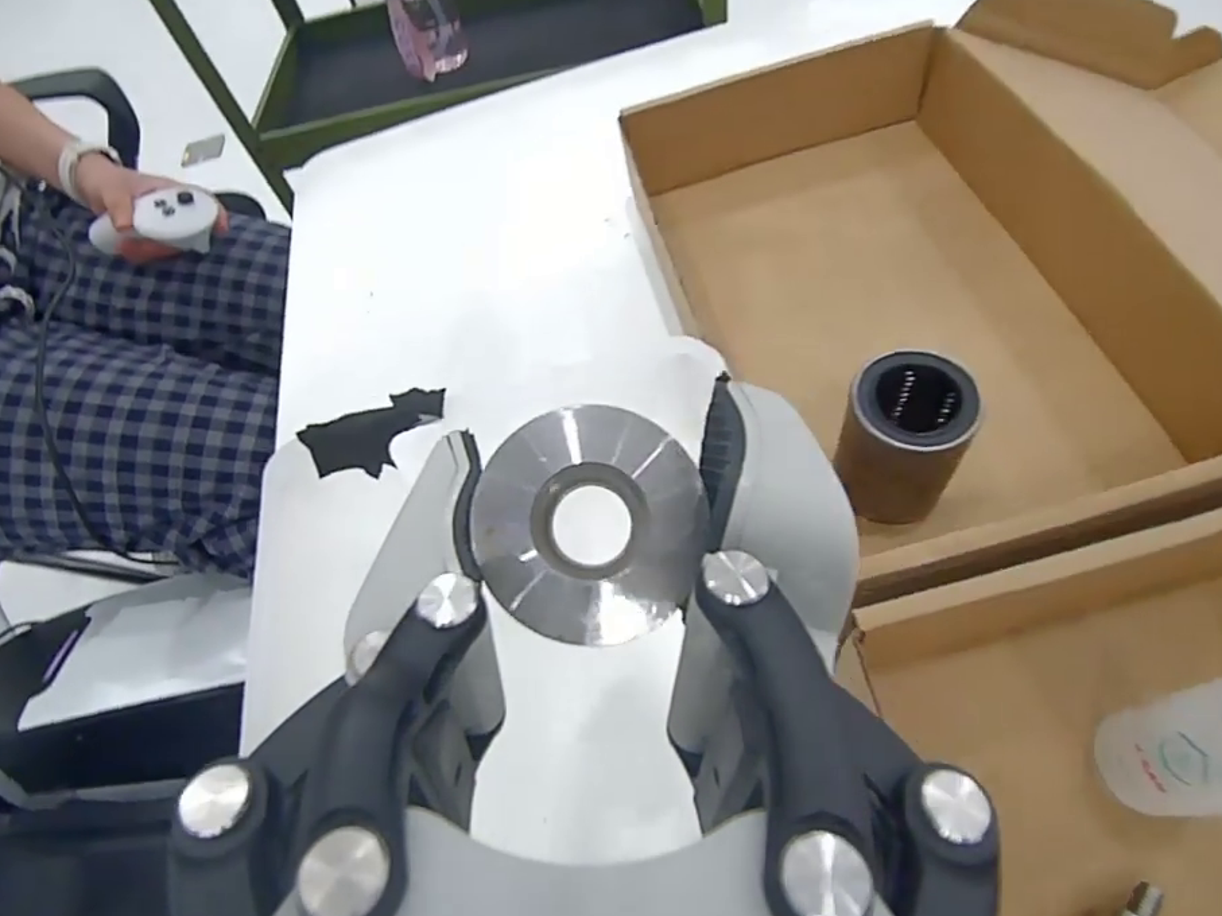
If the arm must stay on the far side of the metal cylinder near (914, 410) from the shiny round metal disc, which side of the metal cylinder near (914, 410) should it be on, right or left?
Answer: right
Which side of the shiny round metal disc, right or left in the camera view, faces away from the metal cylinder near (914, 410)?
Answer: left
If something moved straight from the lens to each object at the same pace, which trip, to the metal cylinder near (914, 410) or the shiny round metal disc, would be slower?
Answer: the metal cylinder
